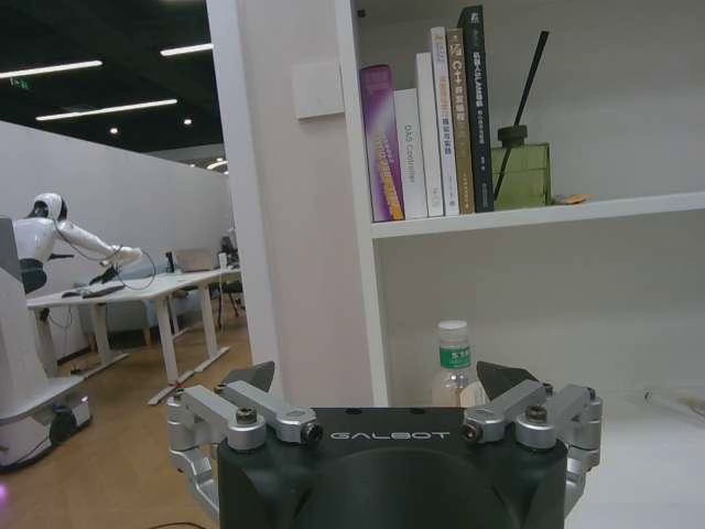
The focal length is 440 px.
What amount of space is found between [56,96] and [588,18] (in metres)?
7.15

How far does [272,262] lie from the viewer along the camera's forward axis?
0.81 meters

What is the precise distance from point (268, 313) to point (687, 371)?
0.76m

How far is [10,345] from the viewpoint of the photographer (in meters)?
2.20

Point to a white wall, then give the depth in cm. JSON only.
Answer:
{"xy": [122, 187], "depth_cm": 486.9}

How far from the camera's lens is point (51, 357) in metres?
3.23

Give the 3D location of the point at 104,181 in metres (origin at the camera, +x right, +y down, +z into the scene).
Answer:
(-2.693, -0.963, 4.616)

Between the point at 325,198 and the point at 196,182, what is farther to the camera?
the point at 196,182

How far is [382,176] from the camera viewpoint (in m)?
0.58

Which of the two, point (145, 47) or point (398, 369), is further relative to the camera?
point (145, 47)

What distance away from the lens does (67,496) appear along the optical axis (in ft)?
6.35

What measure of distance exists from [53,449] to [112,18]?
466.9 centimetres

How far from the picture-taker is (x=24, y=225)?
98.03 inches

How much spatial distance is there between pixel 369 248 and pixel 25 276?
260.2 centimetres

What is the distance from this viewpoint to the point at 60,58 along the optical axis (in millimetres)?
5668

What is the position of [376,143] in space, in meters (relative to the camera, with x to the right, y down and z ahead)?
(0.029, -0.170, 0.579)

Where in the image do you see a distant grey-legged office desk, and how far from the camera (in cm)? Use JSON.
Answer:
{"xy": [143, 288], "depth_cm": 313.6}

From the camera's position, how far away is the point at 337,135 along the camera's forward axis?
0.77m

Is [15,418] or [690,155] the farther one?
[15,418]
